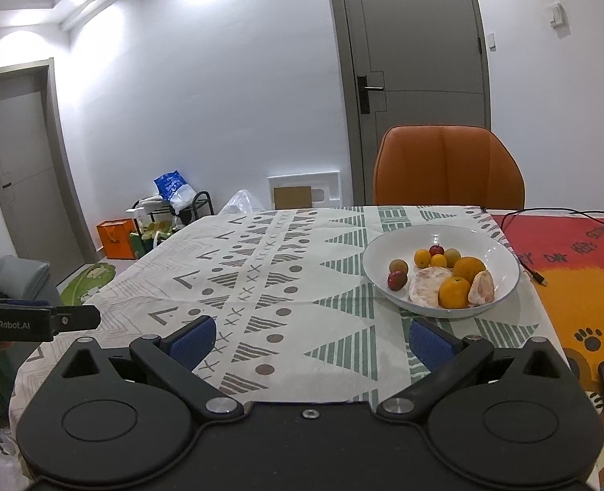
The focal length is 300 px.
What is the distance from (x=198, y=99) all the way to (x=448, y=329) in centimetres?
203.9

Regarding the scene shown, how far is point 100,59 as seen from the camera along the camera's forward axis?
173.3 centimetres

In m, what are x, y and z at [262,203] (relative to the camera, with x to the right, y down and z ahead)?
(-0.264, -0.277, 1.992)

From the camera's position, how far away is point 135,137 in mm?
1998

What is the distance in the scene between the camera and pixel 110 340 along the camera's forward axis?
0.333 meters

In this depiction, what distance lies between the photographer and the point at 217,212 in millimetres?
2126

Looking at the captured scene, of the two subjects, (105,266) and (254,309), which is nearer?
(254,309)

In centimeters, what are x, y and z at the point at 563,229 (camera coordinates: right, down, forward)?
(53.4, -3.4, 44.4)

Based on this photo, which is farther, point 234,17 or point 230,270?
point 234,17

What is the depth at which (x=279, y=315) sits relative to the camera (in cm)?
35.9

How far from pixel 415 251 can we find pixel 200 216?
6.202 feet

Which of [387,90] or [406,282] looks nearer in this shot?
[406,282]

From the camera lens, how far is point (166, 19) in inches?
60.59

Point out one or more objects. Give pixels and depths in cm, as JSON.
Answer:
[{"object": "table", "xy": [262, 262], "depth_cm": 46.4}]

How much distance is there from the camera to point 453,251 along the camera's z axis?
0.380 m

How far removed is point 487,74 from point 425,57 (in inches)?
15.72

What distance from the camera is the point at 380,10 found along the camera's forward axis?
1.322 m

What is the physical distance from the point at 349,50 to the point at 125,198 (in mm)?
2090
